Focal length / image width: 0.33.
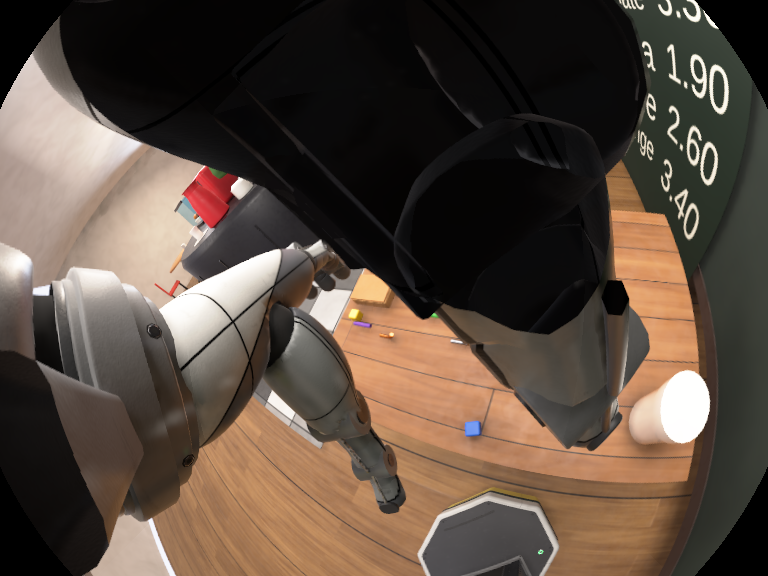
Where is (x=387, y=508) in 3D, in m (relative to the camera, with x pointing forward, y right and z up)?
(0.098, 0.002, -0.114)

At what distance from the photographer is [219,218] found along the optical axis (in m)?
2.034

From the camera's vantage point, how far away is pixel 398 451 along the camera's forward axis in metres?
1.190

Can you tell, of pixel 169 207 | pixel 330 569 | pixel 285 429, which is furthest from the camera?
pixel 169 207

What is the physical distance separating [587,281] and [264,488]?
2.219 meters

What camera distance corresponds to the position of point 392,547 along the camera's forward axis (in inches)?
33.16

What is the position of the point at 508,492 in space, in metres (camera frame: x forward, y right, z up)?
(0.762, 0.540, -0.887)

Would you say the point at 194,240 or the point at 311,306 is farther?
the point at 194,240

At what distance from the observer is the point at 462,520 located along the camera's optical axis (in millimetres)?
663

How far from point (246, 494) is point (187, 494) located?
4.419 ft

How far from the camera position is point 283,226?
229.3 cm

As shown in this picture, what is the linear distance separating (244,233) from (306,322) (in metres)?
2.444

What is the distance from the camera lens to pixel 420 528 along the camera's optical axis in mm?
869

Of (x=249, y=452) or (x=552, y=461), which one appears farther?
(x=249, y=452)

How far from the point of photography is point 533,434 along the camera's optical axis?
14.78 inches

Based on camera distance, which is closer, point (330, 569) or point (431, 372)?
point (431, 372)

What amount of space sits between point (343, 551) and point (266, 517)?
0.715 meters

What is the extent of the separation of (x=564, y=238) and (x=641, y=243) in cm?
77.8

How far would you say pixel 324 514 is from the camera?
1097mm

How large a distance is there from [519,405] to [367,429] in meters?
0.459

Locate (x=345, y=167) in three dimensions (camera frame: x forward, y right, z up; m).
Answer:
(0.024, -0.004, 0.012)

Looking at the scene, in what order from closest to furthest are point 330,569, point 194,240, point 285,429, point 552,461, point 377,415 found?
point 552,461, point 377,415, point 330,569, point 285,429, point 194,240

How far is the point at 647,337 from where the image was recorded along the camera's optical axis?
2.0 cm
